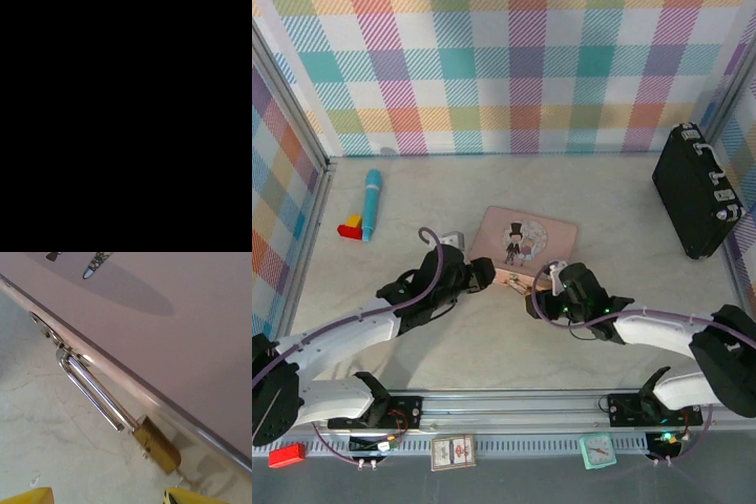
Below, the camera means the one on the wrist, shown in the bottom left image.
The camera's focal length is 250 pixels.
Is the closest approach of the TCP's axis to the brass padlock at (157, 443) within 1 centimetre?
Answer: No.
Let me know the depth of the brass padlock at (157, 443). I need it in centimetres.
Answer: 11.6 centimetres.
